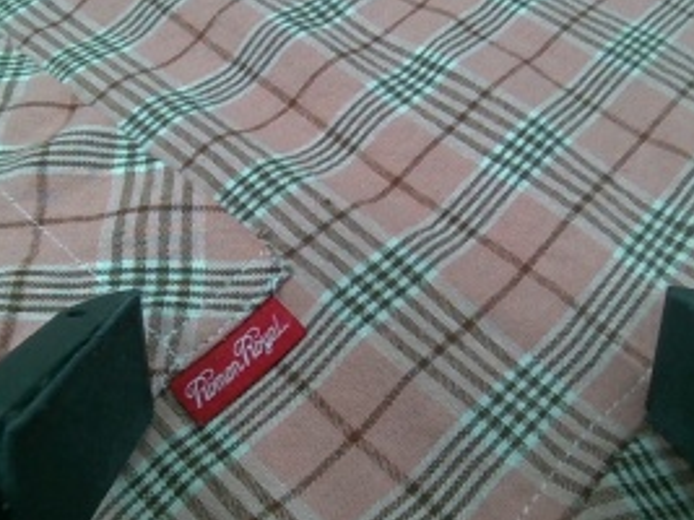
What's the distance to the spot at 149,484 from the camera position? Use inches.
roughly 3.5 in
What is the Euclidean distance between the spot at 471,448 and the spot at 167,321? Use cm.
roughly 5.6 cm
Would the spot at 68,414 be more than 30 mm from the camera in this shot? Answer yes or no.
yes
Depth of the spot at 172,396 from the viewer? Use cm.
roughly 9.5 cm
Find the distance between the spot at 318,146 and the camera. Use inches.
roughly 4.8 in
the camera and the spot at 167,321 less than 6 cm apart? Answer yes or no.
no
